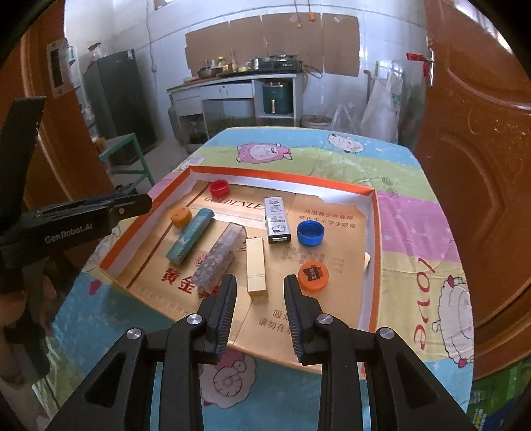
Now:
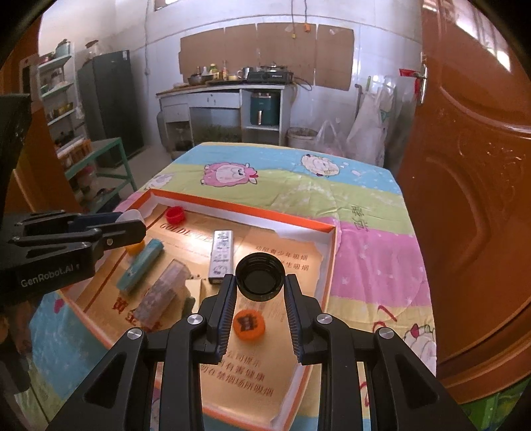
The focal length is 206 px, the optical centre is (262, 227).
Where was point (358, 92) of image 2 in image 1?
[367, 77]
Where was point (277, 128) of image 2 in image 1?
[291, 115]
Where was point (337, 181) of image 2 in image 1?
[364, 156]
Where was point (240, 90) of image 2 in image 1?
[252, 80]
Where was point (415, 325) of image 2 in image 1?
[450, 276]
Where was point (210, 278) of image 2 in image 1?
[270, 237]
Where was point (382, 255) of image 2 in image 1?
[414, 217]
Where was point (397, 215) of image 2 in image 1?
[421, 185]
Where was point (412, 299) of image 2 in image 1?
[445, 255]
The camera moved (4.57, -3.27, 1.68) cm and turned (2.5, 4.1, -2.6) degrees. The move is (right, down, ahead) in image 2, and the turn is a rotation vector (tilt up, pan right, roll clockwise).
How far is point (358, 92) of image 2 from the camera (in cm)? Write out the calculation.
Same point in image 1: (367, 77)
Lens distortion: too large to triangulate
Estimated depth: about 141.8 cm
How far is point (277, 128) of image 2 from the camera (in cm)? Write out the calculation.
Same point in image 1: (291, 115)
Lens distortion: too large to triangulate
Estimated depth: about 151.8 cm
